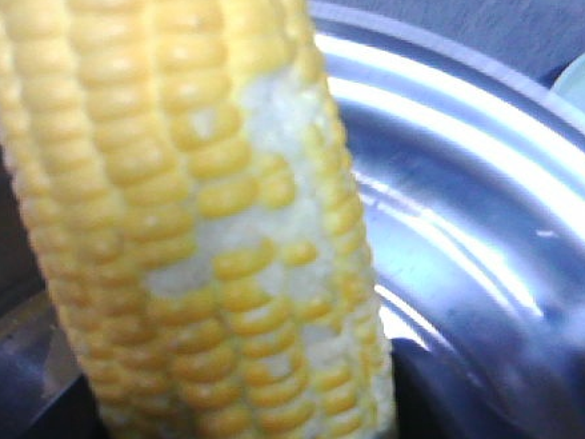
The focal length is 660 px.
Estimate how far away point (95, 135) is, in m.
0.08
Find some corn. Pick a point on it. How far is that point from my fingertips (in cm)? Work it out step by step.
Where the fingertips would meet: at (255, 387), depth ≈ 12.0 cm
Corn: at (171, 131), depth ≈ 7.6 cm
Ahead = object depth − fingertip depth = 7.6 − 12.0 = -4.4 cm
Right of the fingertips ≈ -1.0 cm
Down from the fingertips ≈ -4.1 cm
Straight-line distance = √(ahead² + right² + down²) = √((-4.4)² + (-1.0)² + (-4.1)²) = 6.1 cm
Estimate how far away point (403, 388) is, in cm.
9.6
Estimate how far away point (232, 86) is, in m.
0.08
